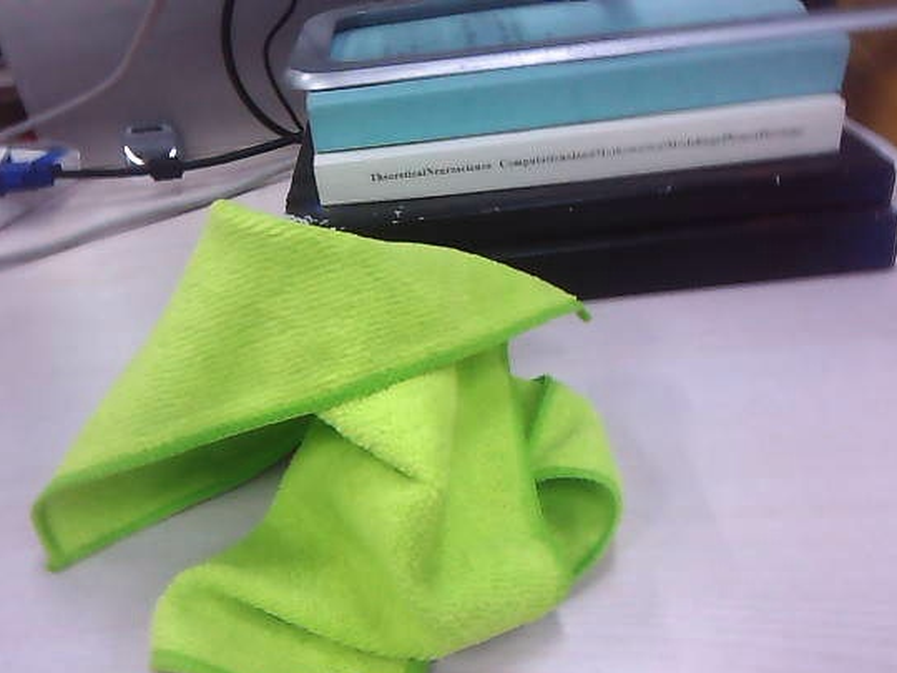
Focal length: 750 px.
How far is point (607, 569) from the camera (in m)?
0.242
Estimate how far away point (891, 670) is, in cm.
20.5
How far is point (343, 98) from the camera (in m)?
0.361
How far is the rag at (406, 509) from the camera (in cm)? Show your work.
Actual size: about 14.5 cm
Endpoints: (142, 348), (561, 603)
Size in pixels = sqrt((561 - 142)^2 + (603 - 348)^2) = 490 px
Distance from the camera = focal length * actual size / size in pixels = 750 * 14.5 / 490 = 22.2 cm
